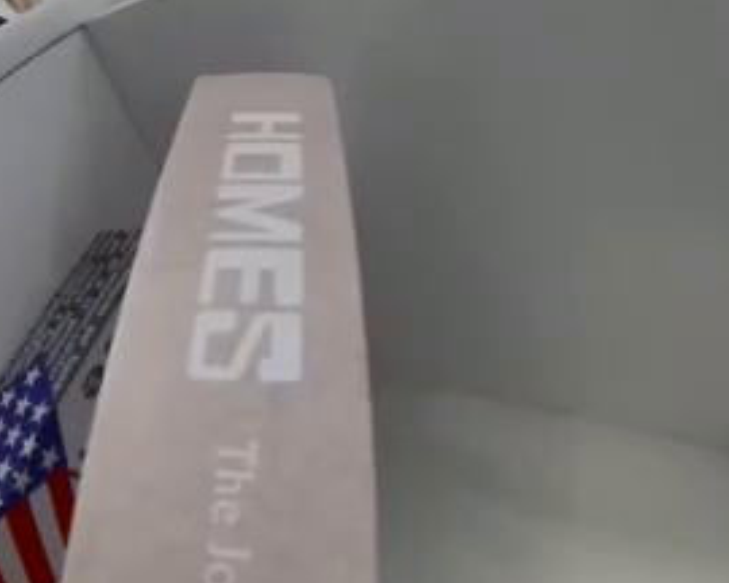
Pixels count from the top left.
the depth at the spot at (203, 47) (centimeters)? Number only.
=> 14.5
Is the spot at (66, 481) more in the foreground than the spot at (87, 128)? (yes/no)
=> yes
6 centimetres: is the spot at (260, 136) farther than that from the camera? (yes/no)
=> yes
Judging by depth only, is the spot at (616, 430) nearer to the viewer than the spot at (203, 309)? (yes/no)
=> no
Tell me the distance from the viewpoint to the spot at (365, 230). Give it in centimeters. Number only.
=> 19.5
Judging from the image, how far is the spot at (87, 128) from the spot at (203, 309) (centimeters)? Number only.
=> 13.2
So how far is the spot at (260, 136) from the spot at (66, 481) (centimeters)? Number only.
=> 11.2
